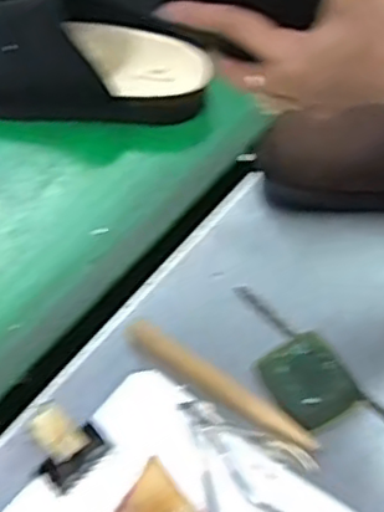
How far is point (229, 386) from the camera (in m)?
0.565
